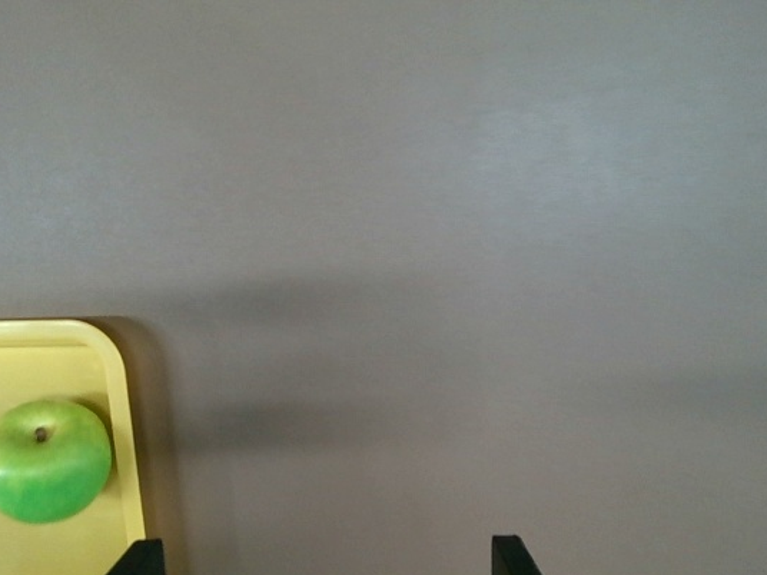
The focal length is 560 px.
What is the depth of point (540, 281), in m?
0.366
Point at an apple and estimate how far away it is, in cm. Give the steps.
Pixel: (45, 451)
Edge pixels: (44, 399), (44, 521)
Size in pixels = 521 − 399 = 122 px
True size ≈ 7.9 cm
Depth = focal length × true size ÷ size in pixels = 560 × 7.9 ÷ 122 = 36.3 cm
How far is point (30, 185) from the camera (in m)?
0.380
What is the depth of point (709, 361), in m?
0.368
